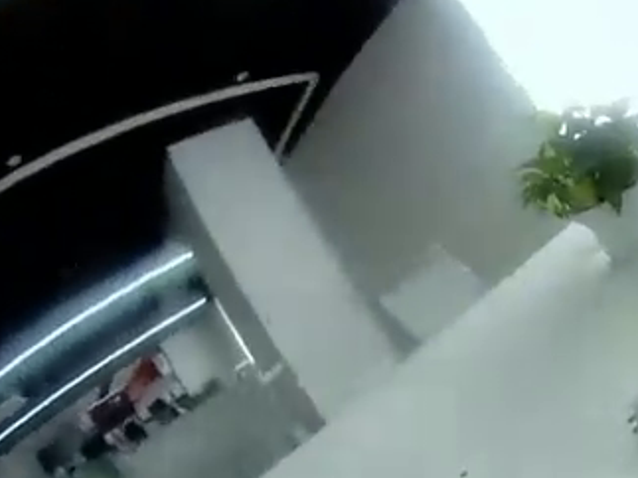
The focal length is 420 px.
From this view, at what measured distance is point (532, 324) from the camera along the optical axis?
0.69m

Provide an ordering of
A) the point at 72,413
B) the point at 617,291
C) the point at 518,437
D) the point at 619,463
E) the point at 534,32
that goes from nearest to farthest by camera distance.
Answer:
1. the point at 619,463
2. the point at 518,437
3. the point at 617,291
4. the point at 534,32
5. the point at 72,413

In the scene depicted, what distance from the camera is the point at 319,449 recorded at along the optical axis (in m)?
0.74

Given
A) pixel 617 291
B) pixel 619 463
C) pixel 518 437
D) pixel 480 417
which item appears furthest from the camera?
pixel 617 291

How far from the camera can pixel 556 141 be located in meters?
0.73

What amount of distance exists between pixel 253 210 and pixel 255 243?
26.5 centimetres

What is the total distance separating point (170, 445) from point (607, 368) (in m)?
1.01

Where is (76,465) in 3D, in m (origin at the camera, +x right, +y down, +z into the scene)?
(-2.701, 2.120, 3.381)

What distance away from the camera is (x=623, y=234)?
2.209 ft

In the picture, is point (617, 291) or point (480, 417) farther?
point (617, 291)

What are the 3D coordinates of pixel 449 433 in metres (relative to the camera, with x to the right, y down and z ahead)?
(0.165, 0.252, 0.482)

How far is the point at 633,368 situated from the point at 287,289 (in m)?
2.81

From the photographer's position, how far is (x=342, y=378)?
2959 millimetres

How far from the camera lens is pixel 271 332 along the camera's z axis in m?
2.94

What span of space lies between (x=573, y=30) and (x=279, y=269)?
98.54 inches

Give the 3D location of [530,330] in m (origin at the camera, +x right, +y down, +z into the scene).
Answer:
(0.373, 0.157, 0.662)

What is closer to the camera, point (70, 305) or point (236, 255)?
point (236, 255)

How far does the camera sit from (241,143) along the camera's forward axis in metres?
3.30

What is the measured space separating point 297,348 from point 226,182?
1359mm

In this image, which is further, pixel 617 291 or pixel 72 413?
pixel 72 413

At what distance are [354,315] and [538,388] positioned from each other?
274.4cm

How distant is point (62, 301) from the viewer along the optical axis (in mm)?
3908

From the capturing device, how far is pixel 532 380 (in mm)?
479
